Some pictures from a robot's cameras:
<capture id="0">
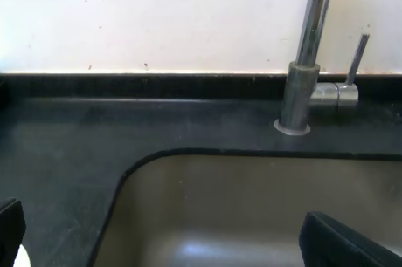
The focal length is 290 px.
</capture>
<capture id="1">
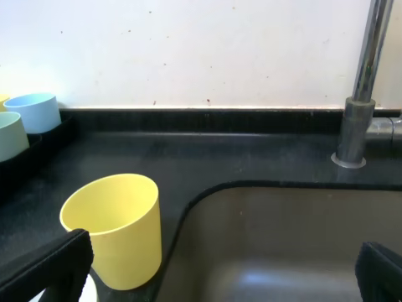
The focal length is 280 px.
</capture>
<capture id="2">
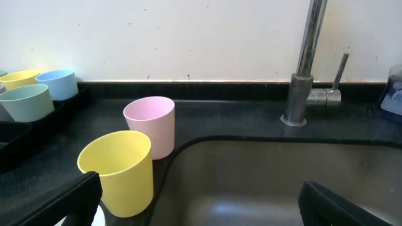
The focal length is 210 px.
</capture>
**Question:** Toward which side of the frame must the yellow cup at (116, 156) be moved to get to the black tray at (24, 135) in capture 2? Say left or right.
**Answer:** Left

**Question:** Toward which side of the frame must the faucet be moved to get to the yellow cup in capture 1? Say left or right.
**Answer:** Left

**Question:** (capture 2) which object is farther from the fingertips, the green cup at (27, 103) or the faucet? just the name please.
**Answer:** The green cup

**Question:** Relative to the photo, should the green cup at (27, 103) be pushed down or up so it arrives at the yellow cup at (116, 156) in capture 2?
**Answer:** Down

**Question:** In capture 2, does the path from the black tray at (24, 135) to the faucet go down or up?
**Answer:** Up

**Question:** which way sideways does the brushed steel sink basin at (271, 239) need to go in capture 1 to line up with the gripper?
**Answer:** Left

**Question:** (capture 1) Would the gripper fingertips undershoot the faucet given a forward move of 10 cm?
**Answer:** Yes

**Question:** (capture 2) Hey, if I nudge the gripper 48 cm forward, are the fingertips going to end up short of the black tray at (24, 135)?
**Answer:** No

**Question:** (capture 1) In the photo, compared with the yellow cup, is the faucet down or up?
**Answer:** Up

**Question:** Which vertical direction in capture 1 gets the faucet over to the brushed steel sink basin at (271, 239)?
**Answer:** Down

